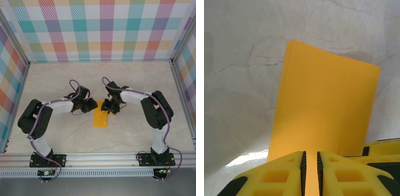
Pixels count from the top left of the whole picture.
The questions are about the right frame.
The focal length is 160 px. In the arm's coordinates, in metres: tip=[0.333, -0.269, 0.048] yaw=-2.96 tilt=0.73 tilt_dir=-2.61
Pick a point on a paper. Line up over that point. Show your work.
Paper: at (325, 110)
Where the gripper would land: (285, 141)
Gap right in the picture ≈ 0.036 m
Gap up in the picture ≈ 0.017 m
Picture right, in the arm's axes = (cos(yaw), sin(yaw)) = (cos(-2.96), sin(-2.96)) = (-0.984, -0.181)
Picture up, in the arm's axes = (-sin(yaw), cos(yaw)) = (0.181, -0.984)
Move = gap right × picture right + gap up × picture up = 0.036 × (-0.984, -0.181) + 0.017 × (0.181, -0.984) = (-0.032, -0.023) m
Goal = tip + move = (0.333, -0.269) + (-0.032, -0.023) = (0.301, -0.292) m
Length of the move = √((-0.032)² + (-0.023)²) = 0.039 m
Already lined up (within 0.02 m)? 0.039 ≥ 0.02, so no
